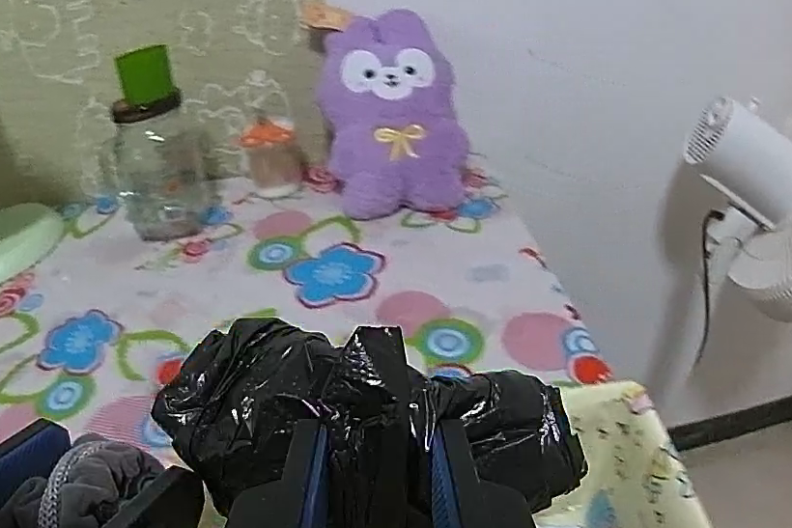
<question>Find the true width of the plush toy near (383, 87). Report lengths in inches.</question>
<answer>4.8 inches</answer>
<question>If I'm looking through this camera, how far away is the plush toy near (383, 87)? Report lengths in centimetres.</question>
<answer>54.7 centimetres</answer>
